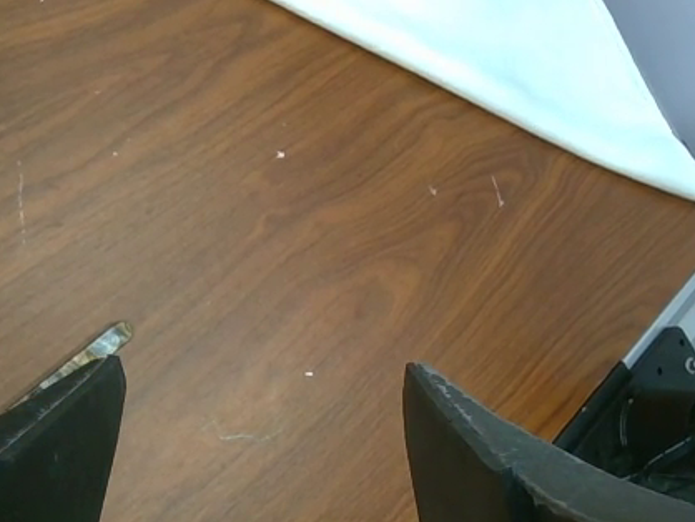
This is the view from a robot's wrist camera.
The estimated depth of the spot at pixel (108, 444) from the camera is 0.13 metres.
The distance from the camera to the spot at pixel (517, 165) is 0.52 metres.
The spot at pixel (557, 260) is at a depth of 0.53 metres.
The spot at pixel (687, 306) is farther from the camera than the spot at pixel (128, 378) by 0.25 metres.
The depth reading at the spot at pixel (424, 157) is 0.48 metres.
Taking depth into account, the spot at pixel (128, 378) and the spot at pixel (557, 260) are 0.34 metres apart.
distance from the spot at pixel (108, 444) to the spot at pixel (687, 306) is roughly 0.58 metres
